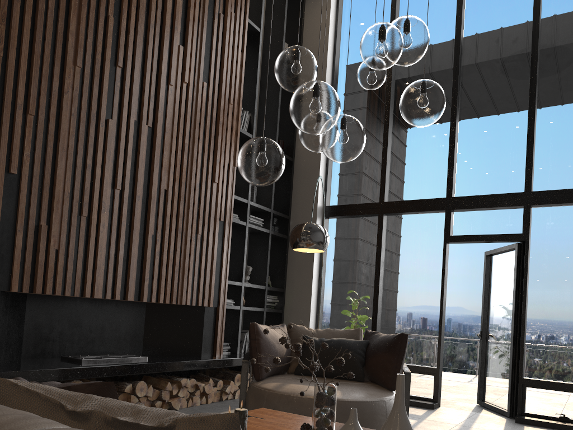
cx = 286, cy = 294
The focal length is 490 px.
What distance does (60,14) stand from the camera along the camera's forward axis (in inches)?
147

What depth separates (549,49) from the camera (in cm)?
551

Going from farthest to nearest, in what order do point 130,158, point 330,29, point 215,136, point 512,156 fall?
point 330,29 > point 512,156 > point 215,136 > point 130,158

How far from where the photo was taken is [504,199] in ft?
18.2

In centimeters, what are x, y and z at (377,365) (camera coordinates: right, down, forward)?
(80, 62, 432)

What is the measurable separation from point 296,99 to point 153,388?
10.7ft

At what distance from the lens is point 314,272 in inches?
263

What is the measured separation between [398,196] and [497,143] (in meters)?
1.29

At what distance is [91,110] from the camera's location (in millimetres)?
3987

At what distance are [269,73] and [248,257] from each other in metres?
2.52

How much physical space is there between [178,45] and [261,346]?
304 centimetres

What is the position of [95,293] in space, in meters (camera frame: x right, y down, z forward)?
(-1.59, -0.01, 4.07)

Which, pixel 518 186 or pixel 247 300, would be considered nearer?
pixel 518 186

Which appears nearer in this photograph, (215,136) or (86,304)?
(86,304)

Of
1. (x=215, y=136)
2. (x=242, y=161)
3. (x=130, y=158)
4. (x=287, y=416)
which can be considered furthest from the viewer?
(x=215, y=136)

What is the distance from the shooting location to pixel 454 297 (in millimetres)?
22877

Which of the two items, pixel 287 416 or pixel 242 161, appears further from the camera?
pixel 287 416

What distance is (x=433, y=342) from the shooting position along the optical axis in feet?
19.6

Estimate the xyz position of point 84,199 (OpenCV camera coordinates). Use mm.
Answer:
(-1633, -773, 3955)

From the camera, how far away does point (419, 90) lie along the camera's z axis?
8.14 ft

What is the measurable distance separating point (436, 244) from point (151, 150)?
11.5 ft

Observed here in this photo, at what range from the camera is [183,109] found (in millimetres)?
4847

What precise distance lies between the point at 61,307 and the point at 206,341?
5.02 ft
